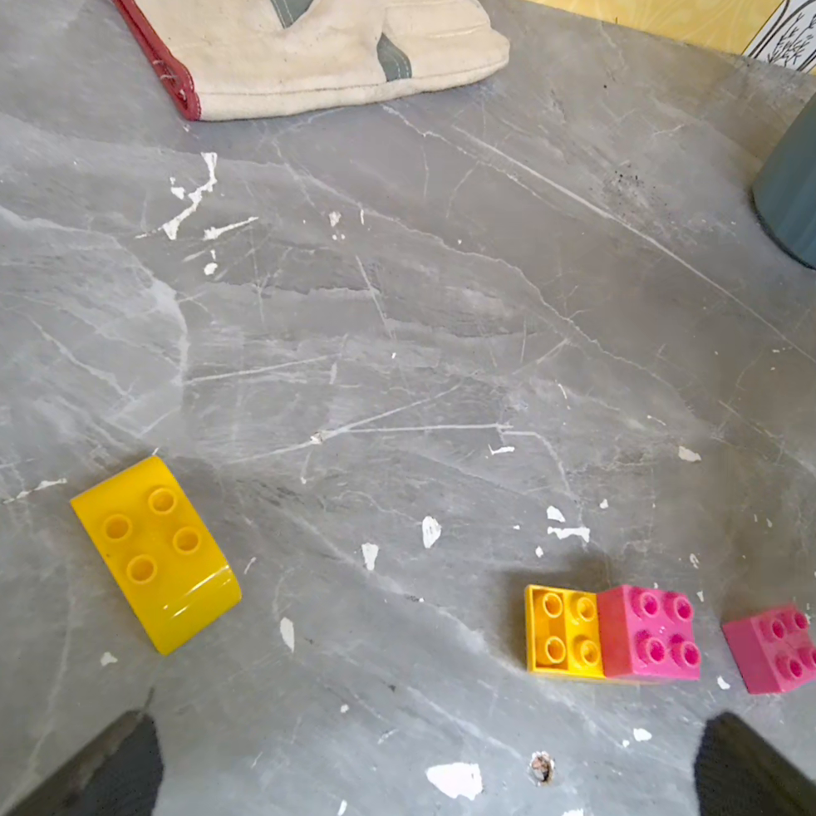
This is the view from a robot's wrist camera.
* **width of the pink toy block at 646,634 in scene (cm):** 4
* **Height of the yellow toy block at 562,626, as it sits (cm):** 2
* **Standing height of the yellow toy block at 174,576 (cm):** 2
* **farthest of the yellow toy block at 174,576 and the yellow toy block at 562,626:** yellow toy block at 562,626
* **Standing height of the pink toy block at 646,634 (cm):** 4
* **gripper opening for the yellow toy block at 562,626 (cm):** 3
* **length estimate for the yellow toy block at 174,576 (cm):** 6
